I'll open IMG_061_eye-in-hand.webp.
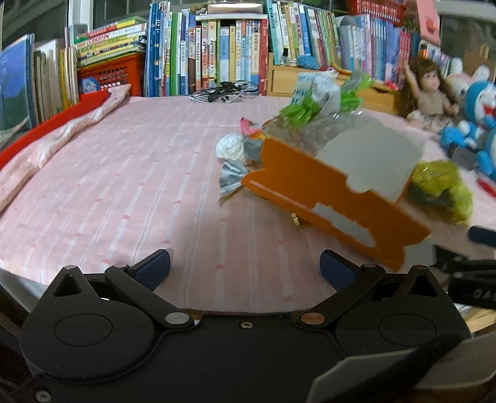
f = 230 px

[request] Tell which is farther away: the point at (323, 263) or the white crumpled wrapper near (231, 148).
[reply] the white crumpled wrapper near (231, 148)
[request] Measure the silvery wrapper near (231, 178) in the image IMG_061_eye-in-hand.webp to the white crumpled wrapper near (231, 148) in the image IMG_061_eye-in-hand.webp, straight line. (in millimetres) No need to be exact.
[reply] roughly 39mm
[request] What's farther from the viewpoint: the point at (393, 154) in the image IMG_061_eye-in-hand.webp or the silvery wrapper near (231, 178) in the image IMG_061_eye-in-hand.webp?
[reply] the silvery wrapper near (231, 178) in the image IMG_061_eye-in-hand.webp
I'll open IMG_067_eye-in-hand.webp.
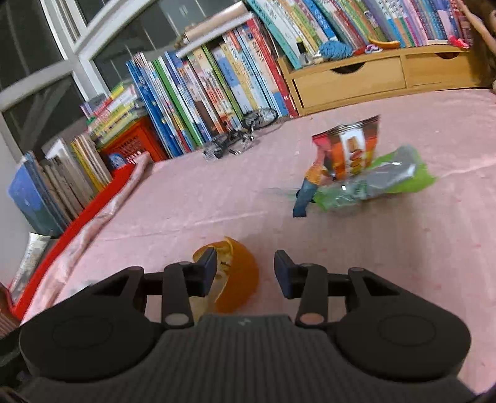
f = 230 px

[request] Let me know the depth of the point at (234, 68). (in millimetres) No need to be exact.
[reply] roughly 475mm
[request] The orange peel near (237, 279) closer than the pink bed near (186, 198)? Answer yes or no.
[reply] yes
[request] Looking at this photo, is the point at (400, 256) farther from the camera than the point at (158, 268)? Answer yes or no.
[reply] no
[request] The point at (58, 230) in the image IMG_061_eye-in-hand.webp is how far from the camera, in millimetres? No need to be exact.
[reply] roughly 164mm
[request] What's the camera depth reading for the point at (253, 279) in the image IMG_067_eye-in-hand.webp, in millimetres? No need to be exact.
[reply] roughly 172mm
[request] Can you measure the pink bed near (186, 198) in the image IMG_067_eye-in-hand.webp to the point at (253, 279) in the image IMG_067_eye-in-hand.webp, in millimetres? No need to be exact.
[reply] roughly 220mm
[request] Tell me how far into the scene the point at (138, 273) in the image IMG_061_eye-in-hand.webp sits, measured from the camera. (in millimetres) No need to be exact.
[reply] roughly 100mm
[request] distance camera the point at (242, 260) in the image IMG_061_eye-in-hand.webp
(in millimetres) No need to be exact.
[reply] roughly 161mm
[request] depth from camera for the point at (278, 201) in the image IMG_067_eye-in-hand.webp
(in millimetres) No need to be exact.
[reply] roughly 252mm
